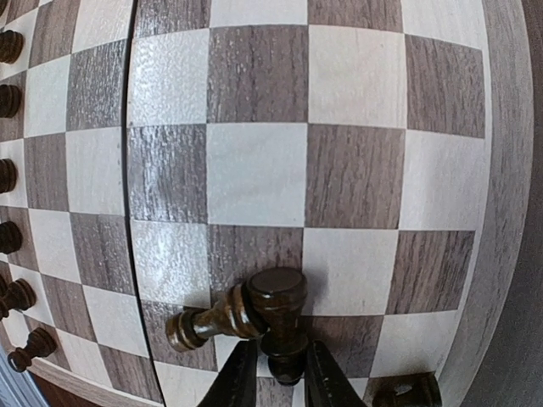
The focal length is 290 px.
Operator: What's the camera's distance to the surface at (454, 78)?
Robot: approx. 7.3cm
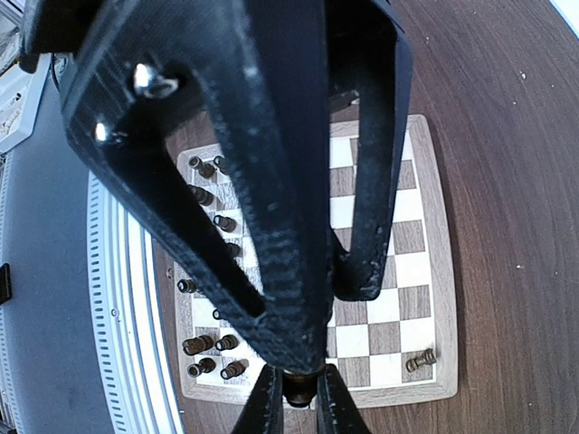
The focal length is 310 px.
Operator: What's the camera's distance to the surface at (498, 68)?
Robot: approx. 31.1cm
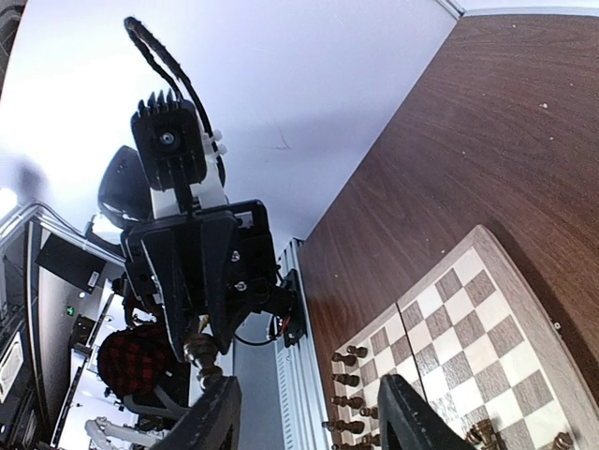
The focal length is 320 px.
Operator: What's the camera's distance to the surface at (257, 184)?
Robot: approx. 76.0cm
